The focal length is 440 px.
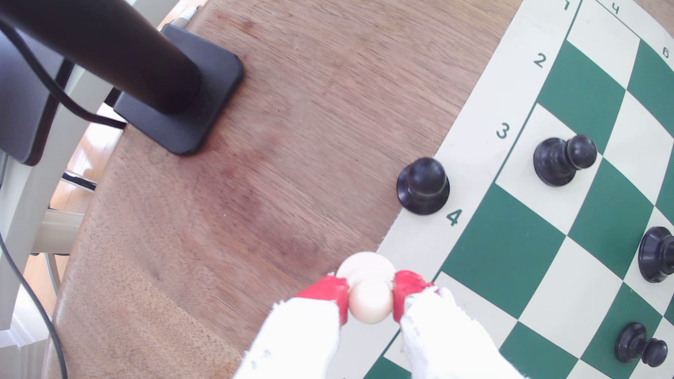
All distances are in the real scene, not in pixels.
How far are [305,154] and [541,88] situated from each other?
9.5cm

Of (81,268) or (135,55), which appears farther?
(81,268)

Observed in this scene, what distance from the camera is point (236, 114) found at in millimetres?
158

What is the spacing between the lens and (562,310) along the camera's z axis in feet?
0.47

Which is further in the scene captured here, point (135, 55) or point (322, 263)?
point (322, 263)

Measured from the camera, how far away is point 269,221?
0.15m

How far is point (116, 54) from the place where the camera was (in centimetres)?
10.1

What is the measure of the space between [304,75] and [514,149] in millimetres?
83

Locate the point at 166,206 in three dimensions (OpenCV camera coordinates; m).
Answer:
(-0.074, 0.003, 0.157)

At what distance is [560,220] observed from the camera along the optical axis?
147mm

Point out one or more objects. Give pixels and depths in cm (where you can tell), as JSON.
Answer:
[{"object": "black pawn", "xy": [422, 186], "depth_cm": 12.3}, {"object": "cream-white pawn", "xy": [368, 288]}]

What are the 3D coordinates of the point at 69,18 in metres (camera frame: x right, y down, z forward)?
(-0.072, -0.046, 0.075)

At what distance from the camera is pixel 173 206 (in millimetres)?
157

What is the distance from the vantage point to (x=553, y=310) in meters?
0.14

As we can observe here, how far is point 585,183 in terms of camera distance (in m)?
0.15

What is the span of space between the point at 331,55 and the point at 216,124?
51mm

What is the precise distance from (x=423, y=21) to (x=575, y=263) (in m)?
0.11
